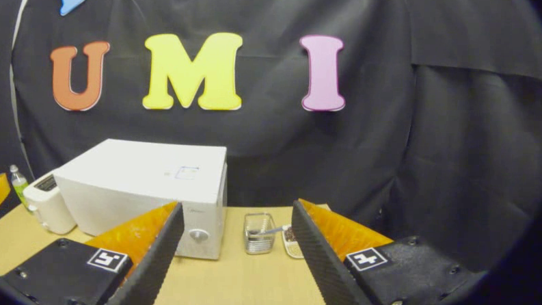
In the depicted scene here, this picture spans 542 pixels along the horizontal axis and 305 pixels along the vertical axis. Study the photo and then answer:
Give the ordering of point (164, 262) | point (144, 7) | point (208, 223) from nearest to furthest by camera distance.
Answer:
point (164, 262), point (208, 223), point (144, 7)

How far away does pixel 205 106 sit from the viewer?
706mm

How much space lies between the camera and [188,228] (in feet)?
1.34

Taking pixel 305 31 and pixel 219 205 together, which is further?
pixel 305 31

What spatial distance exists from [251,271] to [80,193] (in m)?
0.46

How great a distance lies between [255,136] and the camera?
75.9 centimetres

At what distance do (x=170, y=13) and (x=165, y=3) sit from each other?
0.05 m

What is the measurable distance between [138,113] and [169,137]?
15.0 cm

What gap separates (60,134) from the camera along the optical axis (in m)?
0.57

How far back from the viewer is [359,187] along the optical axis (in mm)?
907

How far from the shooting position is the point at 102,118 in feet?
2.00

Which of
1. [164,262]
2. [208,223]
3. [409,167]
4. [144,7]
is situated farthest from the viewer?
[409,167]

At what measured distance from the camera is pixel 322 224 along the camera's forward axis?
119 millimetres

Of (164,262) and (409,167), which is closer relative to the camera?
(164,262)

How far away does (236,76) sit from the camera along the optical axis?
67.7 cm

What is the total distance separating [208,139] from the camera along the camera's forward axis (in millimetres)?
749

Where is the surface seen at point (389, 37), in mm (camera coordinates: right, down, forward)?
(493, -465, 647)

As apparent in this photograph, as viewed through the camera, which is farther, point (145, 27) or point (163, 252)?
point (145, 27)

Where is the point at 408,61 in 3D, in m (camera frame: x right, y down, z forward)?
(0.588, -0.377, 0.686)

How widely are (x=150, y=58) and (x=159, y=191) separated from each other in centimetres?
53.7

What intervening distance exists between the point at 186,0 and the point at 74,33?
449 mm

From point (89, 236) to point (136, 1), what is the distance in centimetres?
91.1

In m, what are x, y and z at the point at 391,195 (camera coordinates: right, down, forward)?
(0.586, 0.250, 0.919)
